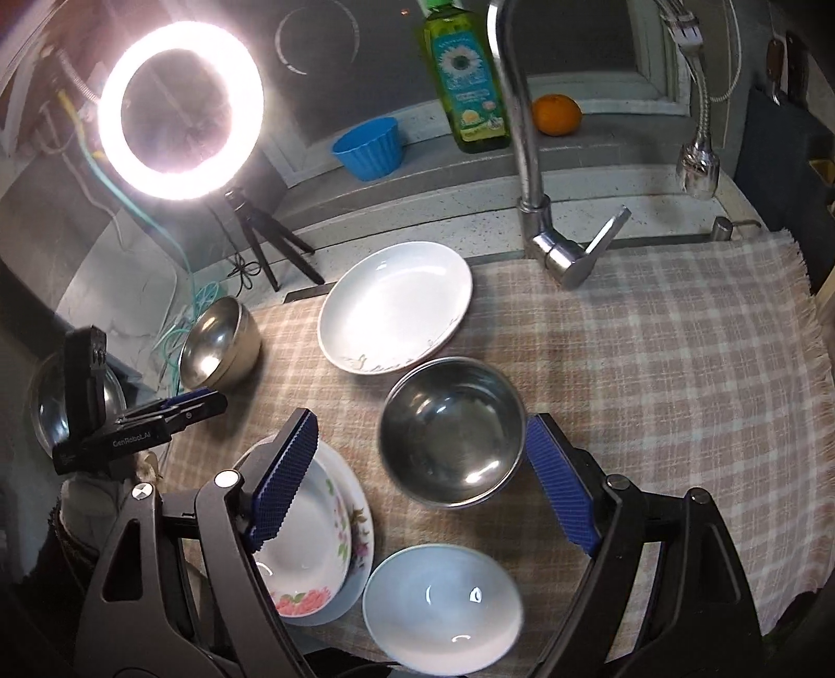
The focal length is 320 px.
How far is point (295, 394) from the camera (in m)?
0.354
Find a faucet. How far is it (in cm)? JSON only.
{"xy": [569, 262], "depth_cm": 27.1}
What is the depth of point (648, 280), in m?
0.273
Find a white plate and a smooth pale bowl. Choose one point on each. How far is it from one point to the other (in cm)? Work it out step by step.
White plate: pixel (404, 300), depth ≈ 37.3 cm
Smooth pale bowl: pixel (468, 596), depth ≈ 17.9 cm
Gap across the image ≈ 24.3 cm
Depth gap = 37.3 − 17.9 = 19.4 cm
Distance = √(gap across the image² + depth gap²) = √(24.3² + 19.4²) = 31.1 cm
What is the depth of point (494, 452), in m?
0.228
